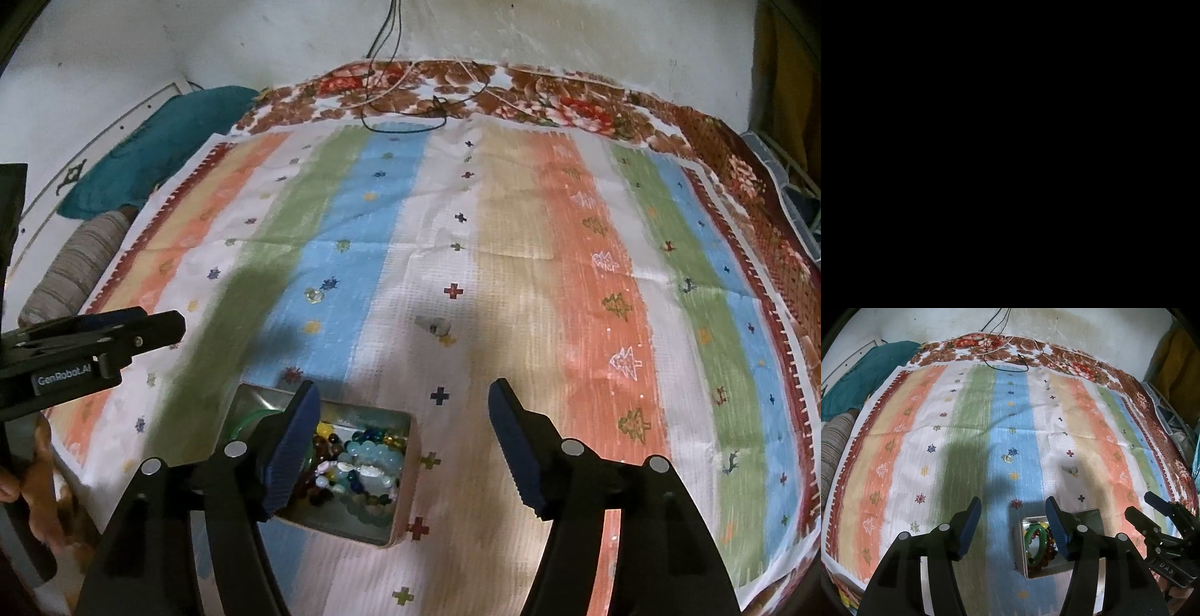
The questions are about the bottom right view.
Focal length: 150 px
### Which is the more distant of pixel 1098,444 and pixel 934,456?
pixel 1098,444

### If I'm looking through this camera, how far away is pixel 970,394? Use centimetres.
around 40.3 cm

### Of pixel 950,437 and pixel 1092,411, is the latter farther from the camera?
yes

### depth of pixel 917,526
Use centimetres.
around 20.5 cm

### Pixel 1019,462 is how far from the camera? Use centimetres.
around 31.4 cm

